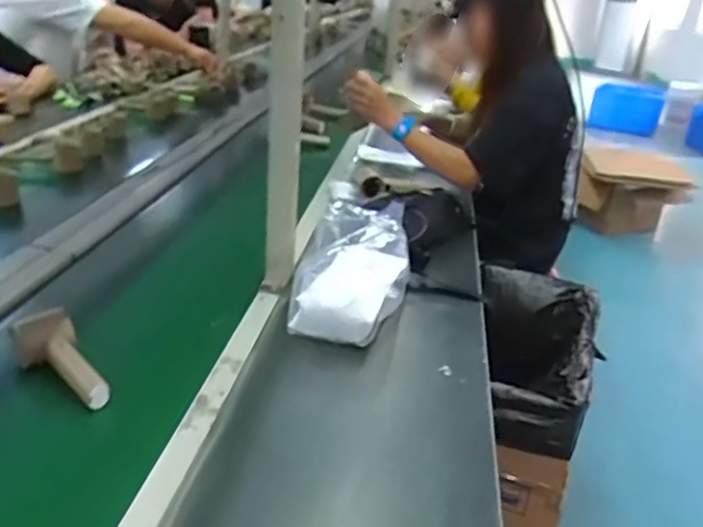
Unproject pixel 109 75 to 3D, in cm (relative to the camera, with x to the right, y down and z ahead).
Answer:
(-69.2, -53.7, 186.3)

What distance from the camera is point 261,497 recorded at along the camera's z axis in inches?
23.49

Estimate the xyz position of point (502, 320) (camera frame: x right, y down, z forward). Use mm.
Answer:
(320, 121, 1379)

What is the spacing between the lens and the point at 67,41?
2.060m

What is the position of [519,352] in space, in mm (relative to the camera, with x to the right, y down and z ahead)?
(357, 189, 1382)

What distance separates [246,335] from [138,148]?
1082mm

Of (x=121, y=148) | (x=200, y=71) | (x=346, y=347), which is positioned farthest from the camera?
(x=200, y=71)

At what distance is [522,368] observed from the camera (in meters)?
1.393

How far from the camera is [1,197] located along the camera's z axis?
3.739 feet

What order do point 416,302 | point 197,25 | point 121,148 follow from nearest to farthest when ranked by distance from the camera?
point 416,302 → point 121,148 → point 197,25

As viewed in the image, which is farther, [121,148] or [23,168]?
[121,148]

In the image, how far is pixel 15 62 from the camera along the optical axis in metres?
1.811

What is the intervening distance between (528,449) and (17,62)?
1673 millimetres

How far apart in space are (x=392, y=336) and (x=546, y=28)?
0.881 m

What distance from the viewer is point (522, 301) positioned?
1.499 meters

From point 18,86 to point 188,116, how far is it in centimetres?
49.0

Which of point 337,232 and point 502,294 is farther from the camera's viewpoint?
point 502,294

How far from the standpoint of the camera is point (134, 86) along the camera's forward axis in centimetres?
186.9

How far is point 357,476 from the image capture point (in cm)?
67.2

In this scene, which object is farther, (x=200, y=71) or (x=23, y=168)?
(x=200, y=71)

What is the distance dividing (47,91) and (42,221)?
0.584 meters

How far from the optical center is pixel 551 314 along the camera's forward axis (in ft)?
4.632

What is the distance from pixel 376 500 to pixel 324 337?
252 millimetres
